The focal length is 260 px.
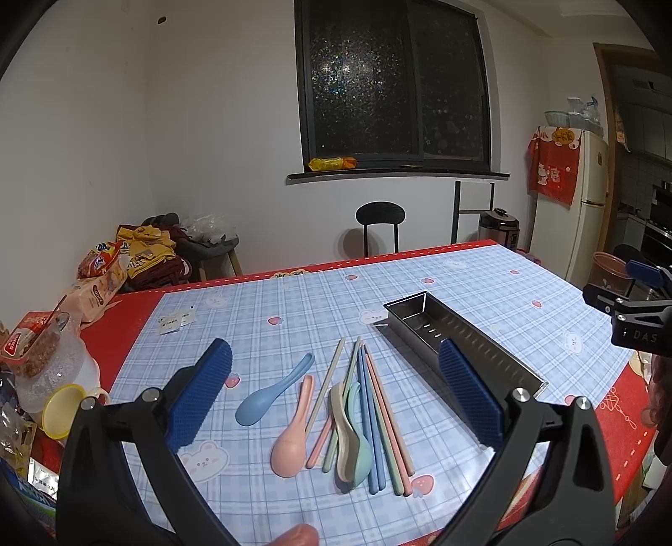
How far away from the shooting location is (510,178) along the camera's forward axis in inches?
61.53

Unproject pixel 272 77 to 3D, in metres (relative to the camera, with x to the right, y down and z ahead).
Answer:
(-0.326, -0.983, 1.026)

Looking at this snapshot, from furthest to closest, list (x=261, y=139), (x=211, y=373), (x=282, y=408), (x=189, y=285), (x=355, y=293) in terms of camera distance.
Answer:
(x=261, y=139) > (x=189, y=285) > (x=355, y=293) > (x=282, y=408) > (x=211, y=373)

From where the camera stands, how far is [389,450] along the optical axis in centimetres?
23.0

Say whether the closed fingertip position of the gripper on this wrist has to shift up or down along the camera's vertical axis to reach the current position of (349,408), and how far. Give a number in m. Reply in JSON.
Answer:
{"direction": "down", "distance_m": 0.137}

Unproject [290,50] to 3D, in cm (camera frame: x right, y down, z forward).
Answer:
(-24.0, -115.0, 97.9)

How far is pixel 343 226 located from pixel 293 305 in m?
0.96

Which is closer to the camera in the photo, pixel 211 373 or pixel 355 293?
pixel 211 373

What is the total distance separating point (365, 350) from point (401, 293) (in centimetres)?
19.2

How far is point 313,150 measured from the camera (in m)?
1.32

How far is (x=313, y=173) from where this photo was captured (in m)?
1.26

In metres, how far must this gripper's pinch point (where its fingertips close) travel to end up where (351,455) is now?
0.18

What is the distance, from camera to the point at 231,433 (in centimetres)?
25.6

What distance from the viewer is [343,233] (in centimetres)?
144.4

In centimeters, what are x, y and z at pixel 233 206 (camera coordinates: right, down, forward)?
(-53.0, -32.9, 124.1)

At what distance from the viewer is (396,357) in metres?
0.37

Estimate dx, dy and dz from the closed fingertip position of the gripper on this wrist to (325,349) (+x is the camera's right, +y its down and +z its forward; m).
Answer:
(-0.017, 0.093, 0.272)

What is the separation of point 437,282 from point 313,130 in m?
1.12

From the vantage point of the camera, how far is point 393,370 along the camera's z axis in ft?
1.15

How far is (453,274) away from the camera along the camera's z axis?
0.60m

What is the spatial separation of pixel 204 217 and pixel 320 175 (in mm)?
620

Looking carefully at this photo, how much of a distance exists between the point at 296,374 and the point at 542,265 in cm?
209.5

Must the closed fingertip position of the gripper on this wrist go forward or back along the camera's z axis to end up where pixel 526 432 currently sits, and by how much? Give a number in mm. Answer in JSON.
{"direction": "back", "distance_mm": 86}

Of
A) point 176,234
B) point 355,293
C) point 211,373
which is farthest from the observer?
point 176,234

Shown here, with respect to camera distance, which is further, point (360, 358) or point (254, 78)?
point (254, 78)

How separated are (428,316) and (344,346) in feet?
0.56

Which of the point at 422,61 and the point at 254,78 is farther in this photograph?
the point at 422,61
